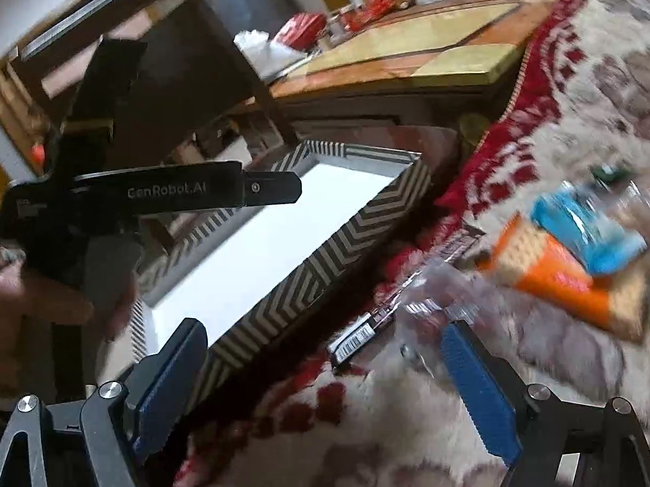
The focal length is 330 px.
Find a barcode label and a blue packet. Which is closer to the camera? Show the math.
Barcode label: at (362, 335), depth ≈ 22.4 cm
Blue packet: at (599, 242), depth ≈ 13.8 cm
Depths: 13.8 < 22.4
Closer to the camera: blue packet
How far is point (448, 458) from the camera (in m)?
0.144
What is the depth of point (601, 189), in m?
0.170
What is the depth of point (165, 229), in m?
0.542
